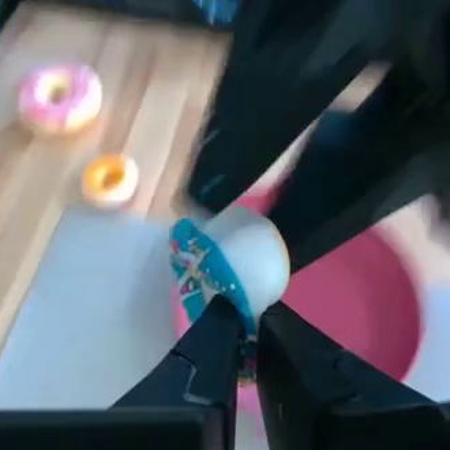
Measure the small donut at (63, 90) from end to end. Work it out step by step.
Actual span ≈ 8.0 cm
Edge pixels: (19, 99), (101, 99)
Apparent span = 101 - 19 = 82 px
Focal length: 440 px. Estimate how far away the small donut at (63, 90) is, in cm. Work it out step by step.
Distance = focal length · actual span / apparent span = 440 · 8.0 / 82 = 42.9 cm
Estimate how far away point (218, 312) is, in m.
0.093
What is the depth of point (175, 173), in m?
0.430
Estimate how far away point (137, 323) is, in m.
0.357
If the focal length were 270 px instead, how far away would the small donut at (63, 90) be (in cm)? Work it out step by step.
Distance = focal length · actual span / apparent span = 270 · 8.0 / 82 = 26.3 cm
